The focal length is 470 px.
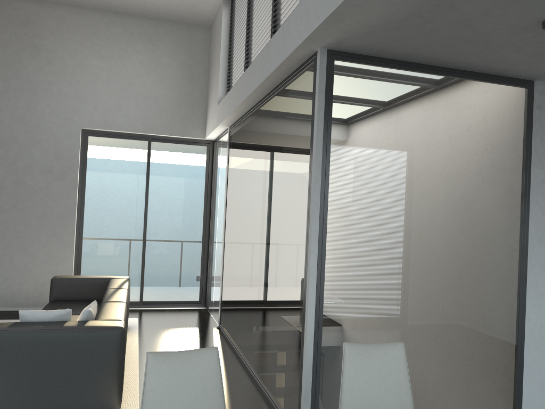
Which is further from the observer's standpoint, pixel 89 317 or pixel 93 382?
pixel 89 317

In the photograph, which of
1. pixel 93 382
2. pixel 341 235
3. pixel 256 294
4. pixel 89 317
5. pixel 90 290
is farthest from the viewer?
pixel 90 290

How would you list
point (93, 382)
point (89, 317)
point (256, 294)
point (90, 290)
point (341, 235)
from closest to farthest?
point (341, 235)
point (93, 382)
point (89, 317)
point (256, 294)
point (90, 290)

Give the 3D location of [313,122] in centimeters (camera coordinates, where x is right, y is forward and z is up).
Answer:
(28, 325, 56)

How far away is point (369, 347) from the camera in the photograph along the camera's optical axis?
2.28 m

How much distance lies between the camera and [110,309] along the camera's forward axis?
407cm

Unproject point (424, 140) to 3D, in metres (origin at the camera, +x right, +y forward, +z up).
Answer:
(1.10, 3.43, 0.47)

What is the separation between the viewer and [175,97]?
7.41 m

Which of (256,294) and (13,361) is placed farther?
(256,294)

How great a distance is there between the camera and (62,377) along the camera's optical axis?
11.2 ft

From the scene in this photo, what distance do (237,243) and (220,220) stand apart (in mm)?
1308

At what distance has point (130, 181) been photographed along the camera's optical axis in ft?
24.0

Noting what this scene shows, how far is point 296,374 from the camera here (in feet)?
10.9

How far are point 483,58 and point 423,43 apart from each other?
0.53m

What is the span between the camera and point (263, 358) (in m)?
4.18

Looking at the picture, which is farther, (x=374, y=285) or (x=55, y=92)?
(x=55, y=92)

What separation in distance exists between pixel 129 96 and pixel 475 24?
5658 mm

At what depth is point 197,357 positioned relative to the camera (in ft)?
6.68

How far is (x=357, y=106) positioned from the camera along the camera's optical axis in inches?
129

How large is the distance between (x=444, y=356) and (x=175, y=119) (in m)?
5.41

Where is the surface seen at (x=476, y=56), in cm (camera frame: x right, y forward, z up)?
(139, 322, 101)

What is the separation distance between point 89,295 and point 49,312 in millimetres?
2263

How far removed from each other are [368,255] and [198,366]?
1.65 meters
